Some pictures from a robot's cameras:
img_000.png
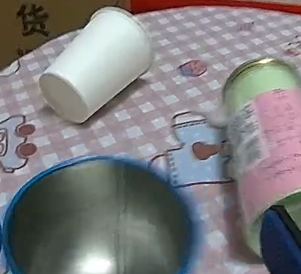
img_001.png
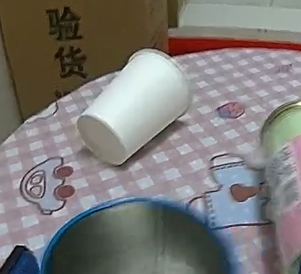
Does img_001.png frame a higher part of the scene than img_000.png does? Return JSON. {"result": "yes"}
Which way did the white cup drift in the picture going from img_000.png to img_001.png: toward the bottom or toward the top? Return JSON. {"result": "toward the bottom"}
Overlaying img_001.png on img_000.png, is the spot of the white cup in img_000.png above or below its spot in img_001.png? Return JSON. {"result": "above"}
